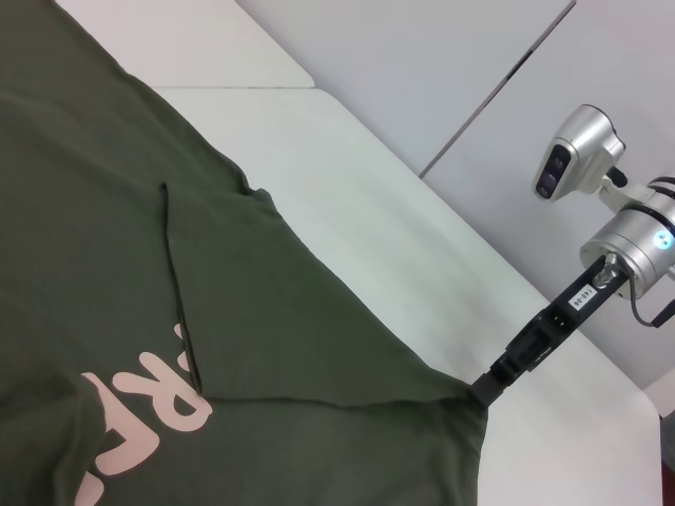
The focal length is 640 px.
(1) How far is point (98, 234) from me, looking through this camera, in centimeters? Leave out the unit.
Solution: 38.7
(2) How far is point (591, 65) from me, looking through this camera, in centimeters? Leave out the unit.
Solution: 71.7
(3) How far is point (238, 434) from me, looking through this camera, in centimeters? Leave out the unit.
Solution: 34.1
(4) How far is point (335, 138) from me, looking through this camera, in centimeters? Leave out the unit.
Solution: 74.7
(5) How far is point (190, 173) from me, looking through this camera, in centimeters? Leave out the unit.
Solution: 49.2
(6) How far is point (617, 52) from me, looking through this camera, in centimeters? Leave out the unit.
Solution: 70.2
